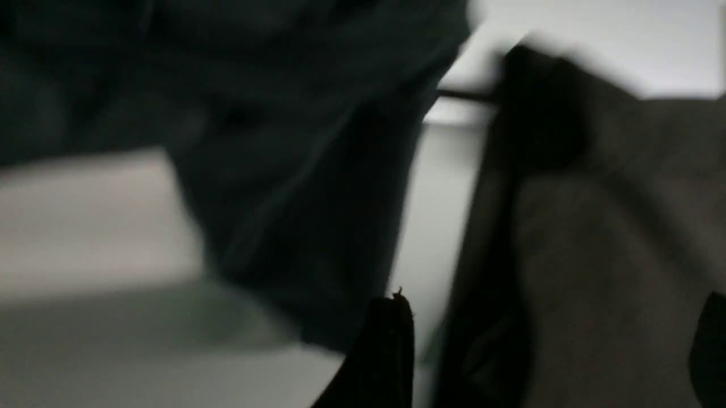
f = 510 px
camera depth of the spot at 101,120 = 142 mm
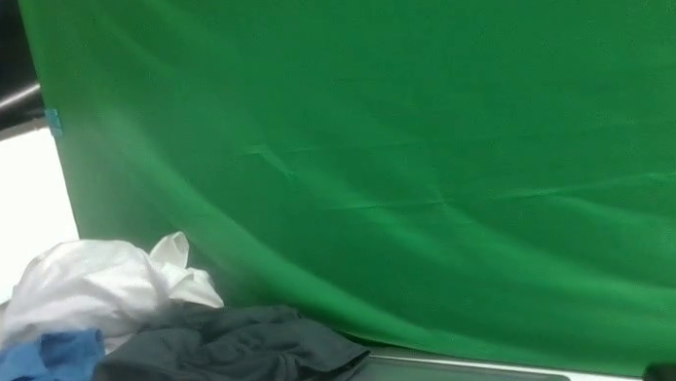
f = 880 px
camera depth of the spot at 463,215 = 803 mm
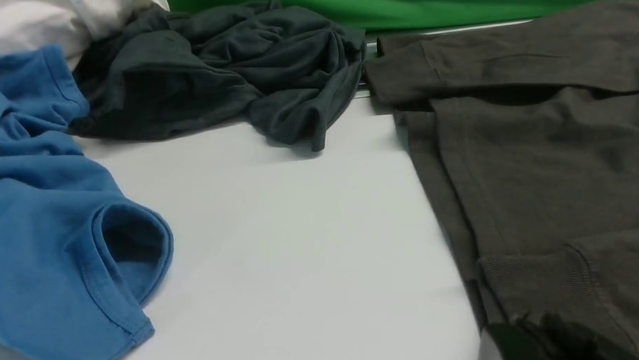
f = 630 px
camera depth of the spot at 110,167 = 469 mm
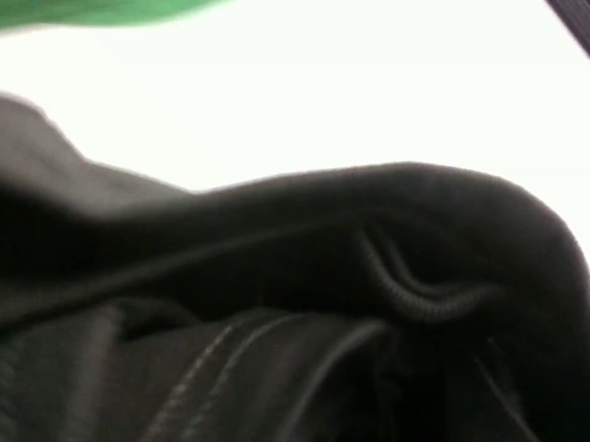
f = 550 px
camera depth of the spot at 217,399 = 89 mm
